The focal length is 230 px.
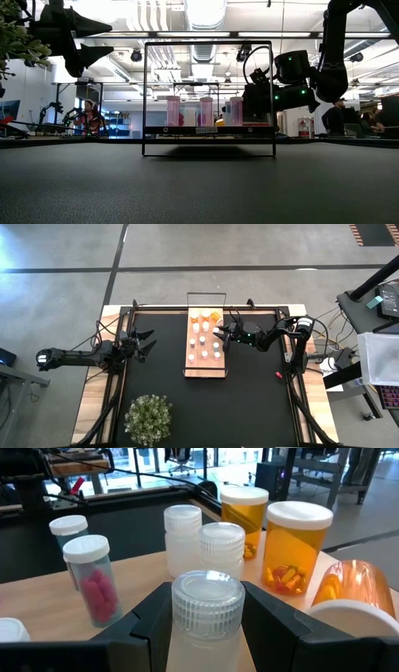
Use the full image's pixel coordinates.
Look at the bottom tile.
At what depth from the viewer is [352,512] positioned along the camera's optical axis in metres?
2.59

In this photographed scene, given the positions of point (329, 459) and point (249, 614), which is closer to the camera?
point (249, 614)

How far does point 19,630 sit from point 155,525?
0.36 m

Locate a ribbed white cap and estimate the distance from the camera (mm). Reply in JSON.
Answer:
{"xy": [206, 598], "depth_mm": 93}

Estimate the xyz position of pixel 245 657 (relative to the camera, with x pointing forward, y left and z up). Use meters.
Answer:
(0.140, -0.028, -0.060)

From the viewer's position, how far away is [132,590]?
0.20 m

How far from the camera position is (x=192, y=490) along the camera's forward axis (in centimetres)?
56.9

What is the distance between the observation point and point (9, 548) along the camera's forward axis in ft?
1.18

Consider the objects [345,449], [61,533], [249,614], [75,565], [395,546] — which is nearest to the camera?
[249,614]

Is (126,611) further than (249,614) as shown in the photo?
Yes

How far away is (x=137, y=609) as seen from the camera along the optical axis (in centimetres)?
7.6

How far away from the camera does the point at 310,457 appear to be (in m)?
2.77

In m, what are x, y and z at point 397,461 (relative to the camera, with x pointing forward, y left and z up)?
(4.104, -3.500, 1.760)

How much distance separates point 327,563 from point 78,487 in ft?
1.73

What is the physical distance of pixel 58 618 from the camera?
0.546 feet

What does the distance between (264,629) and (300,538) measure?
10.2 cm

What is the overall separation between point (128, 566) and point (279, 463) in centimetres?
306.0

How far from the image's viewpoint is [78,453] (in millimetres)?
1478
